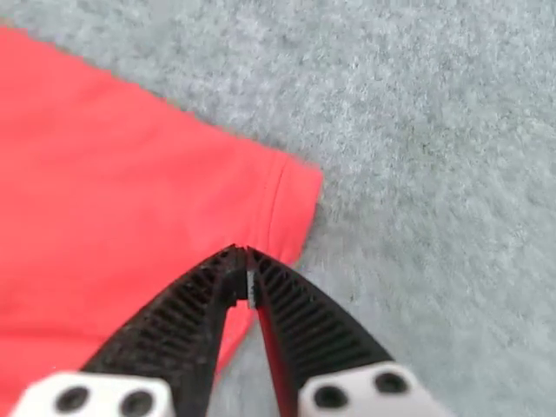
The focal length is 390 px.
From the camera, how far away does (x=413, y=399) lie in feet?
0.241

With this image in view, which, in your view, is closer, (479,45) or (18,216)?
(18,216)

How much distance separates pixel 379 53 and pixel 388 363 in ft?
0.651

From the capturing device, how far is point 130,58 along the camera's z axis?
19.8 centimetres

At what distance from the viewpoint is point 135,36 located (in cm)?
19.8

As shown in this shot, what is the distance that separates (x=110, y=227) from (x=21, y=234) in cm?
3.8

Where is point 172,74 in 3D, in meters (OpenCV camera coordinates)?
(-0.051, -0.066, 0.203)

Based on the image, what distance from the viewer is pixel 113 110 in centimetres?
19.4

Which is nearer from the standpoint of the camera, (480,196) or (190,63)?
(190,63)

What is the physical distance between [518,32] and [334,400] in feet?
0.919

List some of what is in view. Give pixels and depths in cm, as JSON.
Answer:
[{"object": "red sleeve", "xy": [131, 174], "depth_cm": 19.6}]

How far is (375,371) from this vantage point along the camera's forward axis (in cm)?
7.9

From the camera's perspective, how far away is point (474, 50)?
0.250m

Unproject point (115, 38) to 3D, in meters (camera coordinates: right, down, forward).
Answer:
(-0.077, -0.081, 0.196)

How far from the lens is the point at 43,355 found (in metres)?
0.184

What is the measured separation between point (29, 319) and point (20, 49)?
0.125m

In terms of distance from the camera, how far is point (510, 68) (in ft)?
0.843
